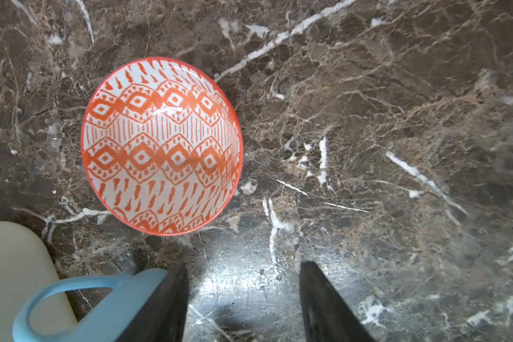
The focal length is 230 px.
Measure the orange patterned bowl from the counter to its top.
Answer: 5.2 cm
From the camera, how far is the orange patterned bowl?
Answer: 21.3 cm
